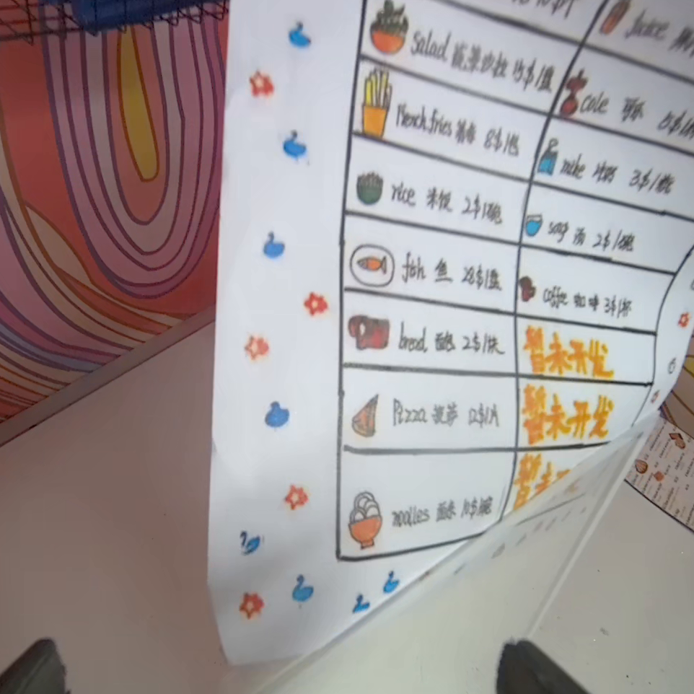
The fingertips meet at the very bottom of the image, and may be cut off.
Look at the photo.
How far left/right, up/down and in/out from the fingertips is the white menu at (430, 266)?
4.2 centimetres to the right, 5.7 centimetres up, 7.2 centimetres forward
